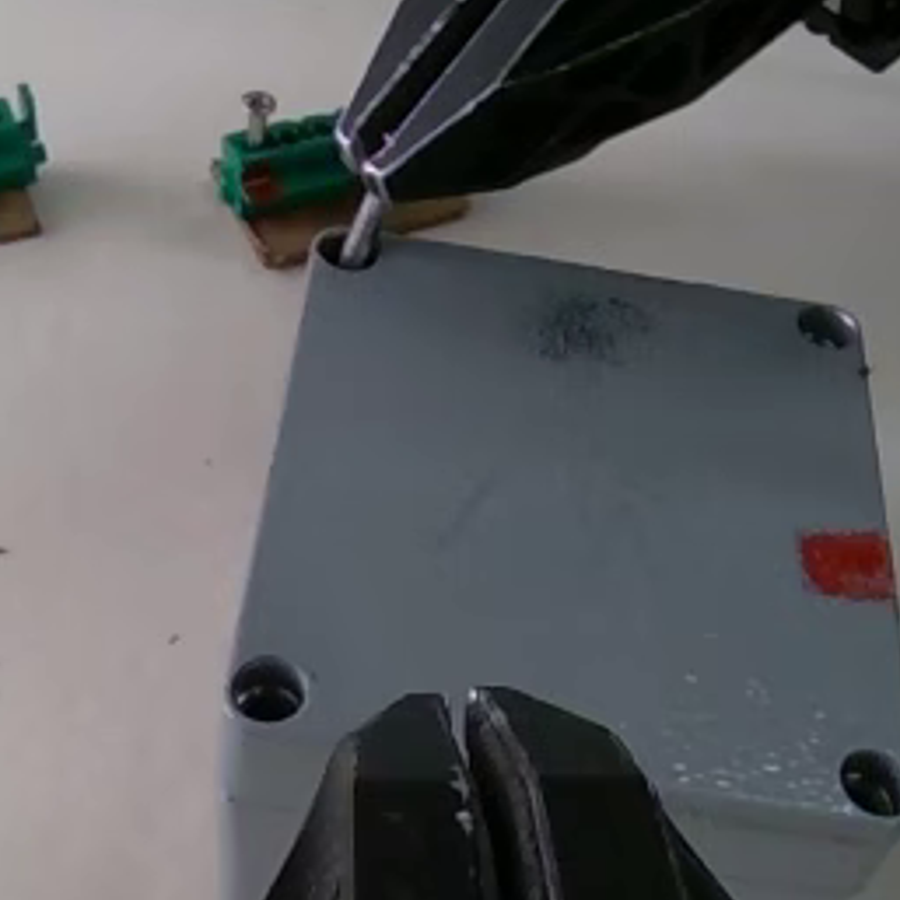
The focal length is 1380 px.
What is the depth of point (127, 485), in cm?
22.4
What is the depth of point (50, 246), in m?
0.253
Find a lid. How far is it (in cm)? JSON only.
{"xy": [579, 523], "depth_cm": 15.4}
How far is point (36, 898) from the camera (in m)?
0.184
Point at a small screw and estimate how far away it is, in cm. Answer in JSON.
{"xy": [355, 232], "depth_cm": 16.8}
